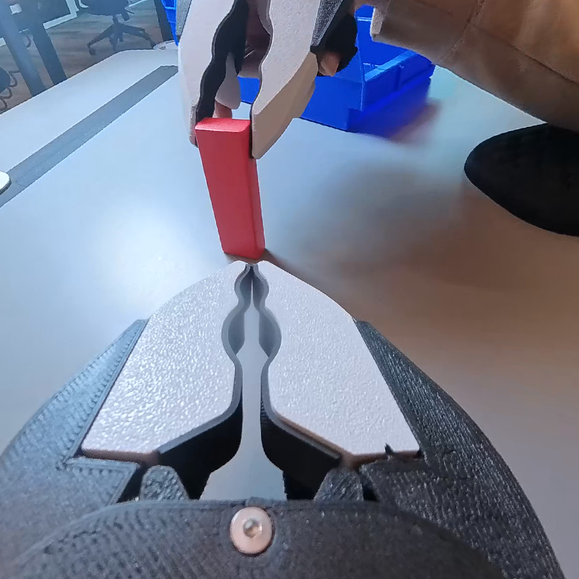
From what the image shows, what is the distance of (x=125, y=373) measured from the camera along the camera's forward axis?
7.6cm

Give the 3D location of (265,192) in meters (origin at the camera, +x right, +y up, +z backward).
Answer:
(-0.023, 0.084, -0.305)

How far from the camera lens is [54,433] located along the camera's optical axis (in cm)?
6.2

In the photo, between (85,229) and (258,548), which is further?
(85,229)

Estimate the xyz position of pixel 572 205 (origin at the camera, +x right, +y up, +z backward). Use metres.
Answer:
(0.184, 0.055, -0.254)

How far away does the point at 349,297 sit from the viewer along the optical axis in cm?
22.5

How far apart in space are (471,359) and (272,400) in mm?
156

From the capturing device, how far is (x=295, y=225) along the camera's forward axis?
273 mm

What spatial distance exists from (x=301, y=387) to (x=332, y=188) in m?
0.255

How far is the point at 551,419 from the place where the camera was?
174mm

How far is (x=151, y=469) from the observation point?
5.8 centimetres

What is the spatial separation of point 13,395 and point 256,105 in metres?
0.203

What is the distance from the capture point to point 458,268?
0.240 meters

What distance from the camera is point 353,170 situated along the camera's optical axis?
1.067ft

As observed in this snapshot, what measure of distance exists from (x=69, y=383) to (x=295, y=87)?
17.0cm

